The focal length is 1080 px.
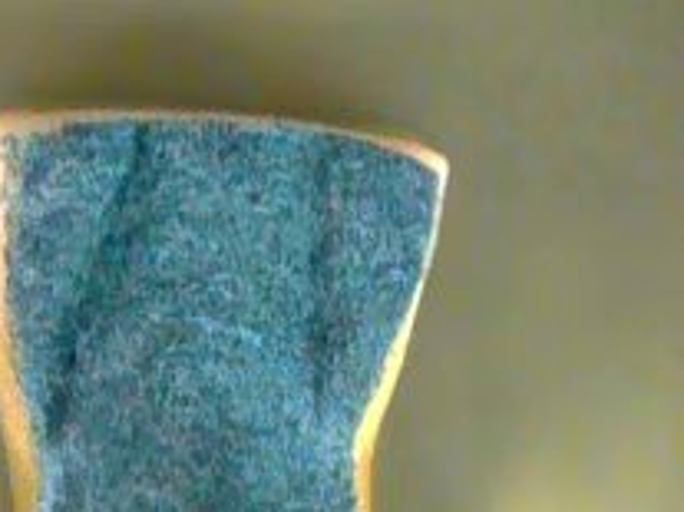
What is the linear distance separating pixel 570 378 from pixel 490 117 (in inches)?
1.49

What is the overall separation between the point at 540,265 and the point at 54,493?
7.3cm

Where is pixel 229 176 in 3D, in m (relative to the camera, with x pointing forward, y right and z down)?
(0.119, -0.013, -0.008)

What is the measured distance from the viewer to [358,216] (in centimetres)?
12.2

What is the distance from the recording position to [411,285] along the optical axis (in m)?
0.125

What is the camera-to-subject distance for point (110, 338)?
118 millimetres

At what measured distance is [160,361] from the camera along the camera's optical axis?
11.8 cm

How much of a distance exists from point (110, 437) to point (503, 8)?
7.9 cm

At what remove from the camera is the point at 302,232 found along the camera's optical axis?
12.1cm

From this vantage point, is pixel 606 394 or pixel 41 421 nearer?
pixel 41 421

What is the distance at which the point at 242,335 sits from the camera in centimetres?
11.9

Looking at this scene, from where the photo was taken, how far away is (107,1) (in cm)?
14.3

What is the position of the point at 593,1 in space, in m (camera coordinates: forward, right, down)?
(0.153, 0.034, -0.034)

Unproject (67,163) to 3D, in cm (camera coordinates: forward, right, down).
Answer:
(11.6, -3.0, -1.0)

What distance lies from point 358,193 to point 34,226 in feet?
0.118

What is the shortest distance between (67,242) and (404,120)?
5.3cm

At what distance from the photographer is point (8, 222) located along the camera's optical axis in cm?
11.9

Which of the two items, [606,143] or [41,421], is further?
[606,143]

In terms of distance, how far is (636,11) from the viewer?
15.4 centimetres

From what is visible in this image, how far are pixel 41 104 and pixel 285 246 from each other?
0.043m
